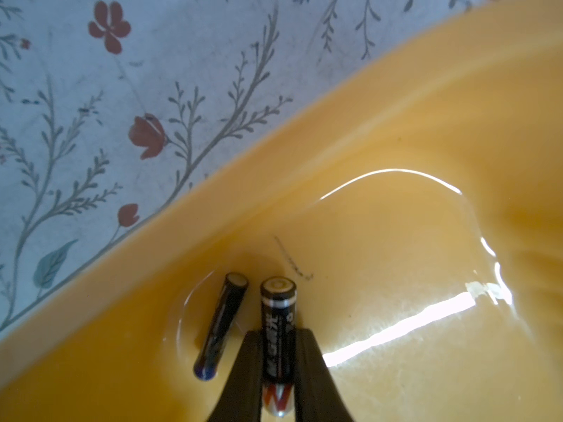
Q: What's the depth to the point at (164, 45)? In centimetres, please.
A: 8.8 cm
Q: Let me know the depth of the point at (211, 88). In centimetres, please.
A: 8.9 cm
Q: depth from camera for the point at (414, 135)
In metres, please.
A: 0.082 m
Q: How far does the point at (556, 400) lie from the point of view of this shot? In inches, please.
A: 3.4 in
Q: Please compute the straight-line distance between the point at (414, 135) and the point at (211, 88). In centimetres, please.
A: 7.5 cm
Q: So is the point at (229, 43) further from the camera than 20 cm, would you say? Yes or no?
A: no
